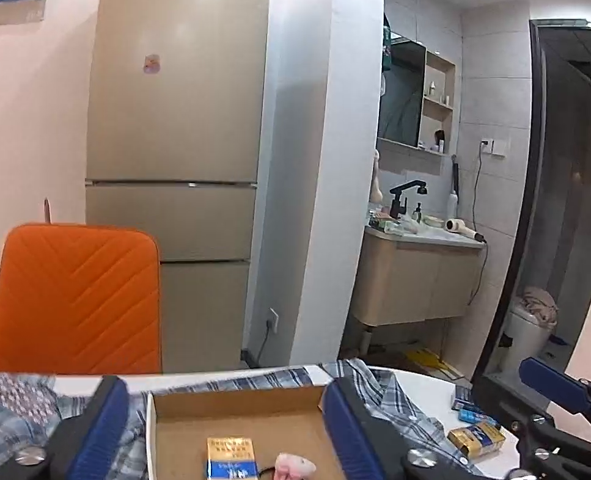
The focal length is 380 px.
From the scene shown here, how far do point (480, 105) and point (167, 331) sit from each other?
2.09 metres

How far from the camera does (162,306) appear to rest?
1.10m

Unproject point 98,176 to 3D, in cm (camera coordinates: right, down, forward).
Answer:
(-53.6, -19.0, 93.3)

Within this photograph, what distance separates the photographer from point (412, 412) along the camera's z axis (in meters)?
0.50

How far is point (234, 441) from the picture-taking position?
1.214 feet

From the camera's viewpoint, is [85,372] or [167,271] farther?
[167,271]

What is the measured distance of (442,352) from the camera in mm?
2183

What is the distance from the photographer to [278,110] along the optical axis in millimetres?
1604

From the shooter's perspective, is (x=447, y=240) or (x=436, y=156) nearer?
(x=447, y=240)

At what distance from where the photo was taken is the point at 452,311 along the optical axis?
72.67 inches

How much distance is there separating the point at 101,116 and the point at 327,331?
3.791 feet

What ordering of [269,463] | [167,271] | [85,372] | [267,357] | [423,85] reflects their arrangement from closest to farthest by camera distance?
[269,463] → [85,372] → [167,271] → [267,357] → [423,85]

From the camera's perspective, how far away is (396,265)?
1.54 meters

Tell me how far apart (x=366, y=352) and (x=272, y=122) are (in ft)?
4.40

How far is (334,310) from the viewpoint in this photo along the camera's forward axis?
1493 millimetres

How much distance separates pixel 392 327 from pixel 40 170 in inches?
81.82

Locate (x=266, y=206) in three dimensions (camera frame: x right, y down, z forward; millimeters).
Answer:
(-133, -154, 1727)

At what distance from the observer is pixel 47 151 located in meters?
1.25

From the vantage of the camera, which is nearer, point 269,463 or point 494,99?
point 269,463

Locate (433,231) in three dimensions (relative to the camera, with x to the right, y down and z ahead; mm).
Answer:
(712, -59, 1851)

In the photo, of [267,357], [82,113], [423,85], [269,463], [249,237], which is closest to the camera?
[269,463]

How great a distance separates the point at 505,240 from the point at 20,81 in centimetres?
243.8

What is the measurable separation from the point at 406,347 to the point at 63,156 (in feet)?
7.21
